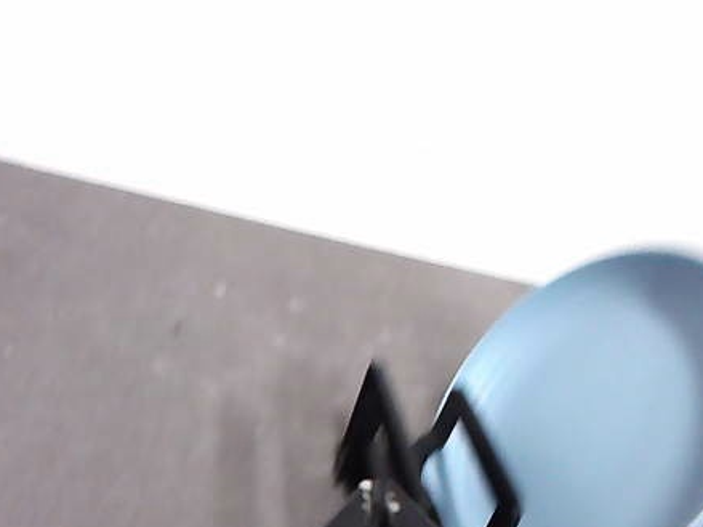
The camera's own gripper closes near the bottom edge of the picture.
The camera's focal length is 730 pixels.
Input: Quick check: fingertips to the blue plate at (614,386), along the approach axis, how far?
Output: Around 255 mm forward.
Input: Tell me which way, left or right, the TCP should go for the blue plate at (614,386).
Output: From what I can see, right.
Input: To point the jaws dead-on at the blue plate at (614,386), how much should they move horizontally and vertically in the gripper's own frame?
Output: Go 129 mm right and 82 mm down.
